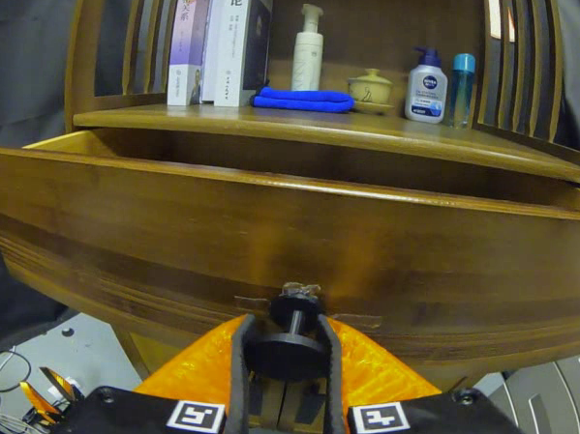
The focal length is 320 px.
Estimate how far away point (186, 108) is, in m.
0.325
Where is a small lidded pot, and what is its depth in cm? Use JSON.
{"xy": [371, 90], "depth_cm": 43.1}
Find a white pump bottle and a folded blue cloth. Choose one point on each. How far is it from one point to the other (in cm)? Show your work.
White pump bottle: at (307, 49), depth ≈ 41.6 cm
Folded blue cloth: at (303, 100), depth ≈ 38.9 cm
Gap in the image plane ≈ 10.4 cm
Depth gap = 41.6 − 38.9 = 2.7 cm
Distance = √(gap in the image plane² + depth gap²) = √(10.4² + 2.7²) = 10.7 cm
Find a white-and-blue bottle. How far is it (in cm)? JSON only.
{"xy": [427, 88], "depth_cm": 42.0}
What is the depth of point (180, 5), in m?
0.319
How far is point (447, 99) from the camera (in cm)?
43.4
